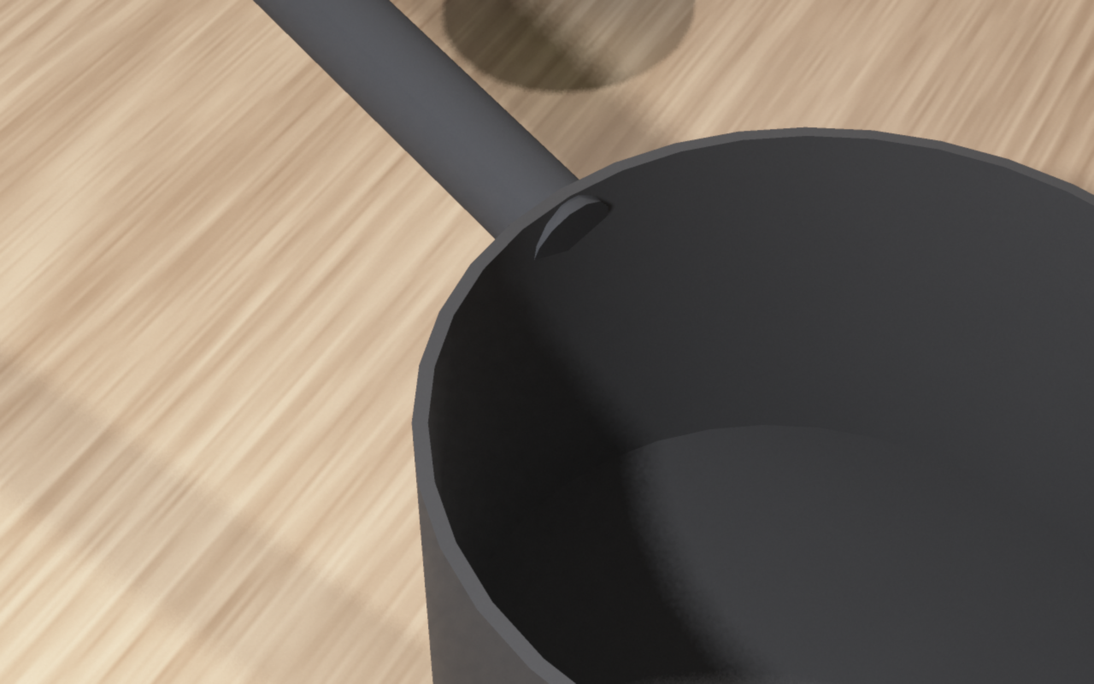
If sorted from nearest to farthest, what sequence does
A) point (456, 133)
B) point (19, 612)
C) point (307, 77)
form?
point (456, 133)
point (19, 612)
point (307, 77)

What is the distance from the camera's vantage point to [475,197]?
39.8cm

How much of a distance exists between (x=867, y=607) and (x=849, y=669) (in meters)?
0.018

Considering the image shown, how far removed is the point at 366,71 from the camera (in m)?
0.410

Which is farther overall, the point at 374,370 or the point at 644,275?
the point at 374,370

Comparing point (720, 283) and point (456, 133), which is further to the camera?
point (720, 283)

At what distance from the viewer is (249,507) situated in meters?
0.451

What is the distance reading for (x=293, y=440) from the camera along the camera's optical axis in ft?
1.530

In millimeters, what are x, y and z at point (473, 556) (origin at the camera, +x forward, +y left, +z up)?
(423, 17, -48)

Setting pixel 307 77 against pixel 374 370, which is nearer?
pixel 374 370

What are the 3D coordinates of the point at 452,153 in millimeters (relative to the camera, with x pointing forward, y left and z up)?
(399, 20, 40)

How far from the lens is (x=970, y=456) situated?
0.455m

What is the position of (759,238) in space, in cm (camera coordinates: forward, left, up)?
(42.5, -4.8, 2.3)

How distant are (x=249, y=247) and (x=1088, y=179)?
0.797 ft

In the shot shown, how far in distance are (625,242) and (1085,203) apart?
3.86 inches

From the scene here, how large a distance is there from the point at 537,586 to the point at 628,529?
2.8 centimetres

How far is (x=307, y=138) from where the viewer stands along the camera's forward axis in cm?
54.9

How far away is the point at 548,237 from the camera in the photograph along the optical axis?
0.388 meters

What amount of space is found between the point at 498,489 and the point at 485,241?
11.3cm

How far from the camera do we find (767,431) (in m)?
0.467

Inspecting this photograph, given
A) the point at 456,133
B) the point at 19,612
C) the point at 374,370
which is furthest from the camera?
the point at 374,370

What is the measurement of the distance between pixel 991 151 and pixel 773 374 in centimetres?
13.9

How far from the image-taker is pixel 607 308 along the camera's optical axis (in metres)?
0.421
